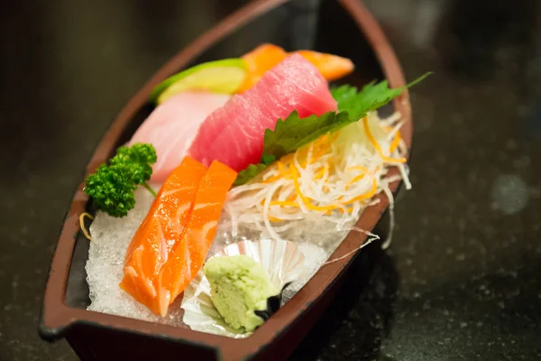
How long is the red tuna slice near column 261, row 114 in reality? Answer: It comes to about 6.5 cm.
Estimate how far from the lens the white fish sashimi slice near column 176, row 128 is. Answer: Its depth is about 37.4 cm.
